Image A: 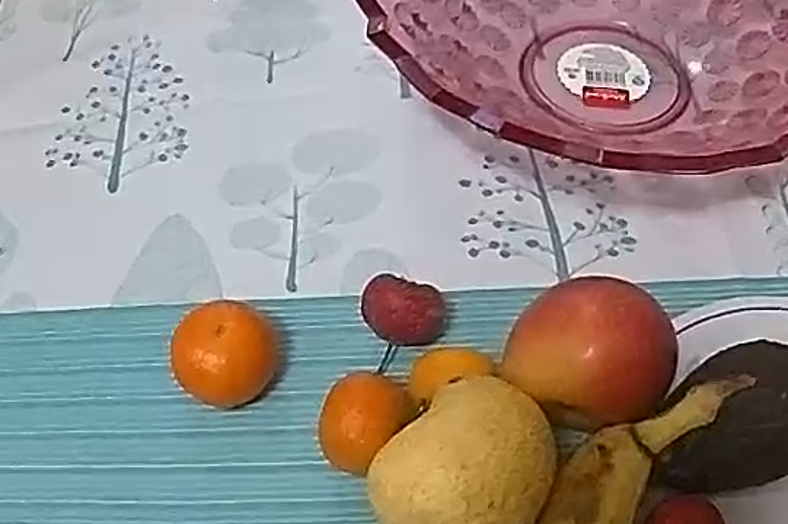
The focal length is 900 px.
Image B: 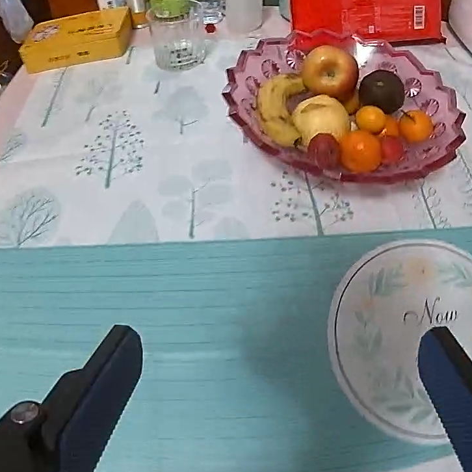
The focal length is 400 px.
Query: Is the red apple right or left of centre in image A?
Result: right
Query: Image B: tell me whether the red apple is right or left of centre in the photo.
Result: right
